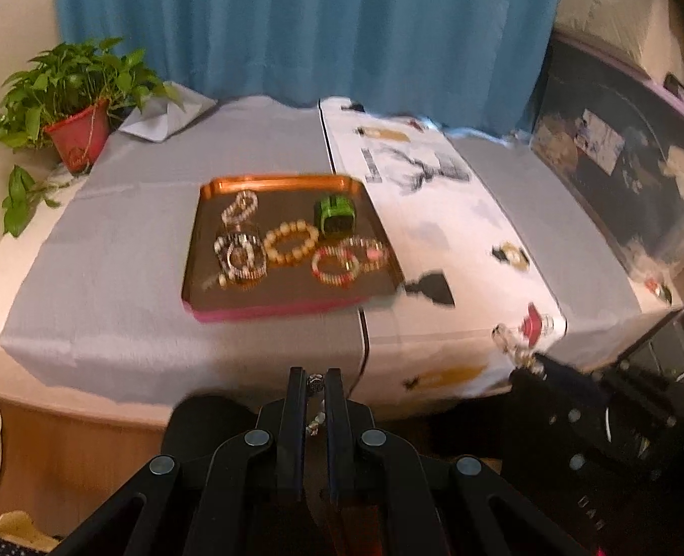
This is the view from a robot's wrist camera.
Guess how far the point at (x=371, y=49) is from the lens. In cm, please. About 60.8 cm
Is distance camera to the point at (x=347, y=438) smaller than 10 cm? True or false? True
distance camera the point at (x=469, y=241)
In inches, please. About 17.7 in
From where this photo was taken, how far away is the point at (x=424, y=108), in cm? About 72.3 cm
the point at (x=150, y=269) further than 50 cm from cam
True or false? False
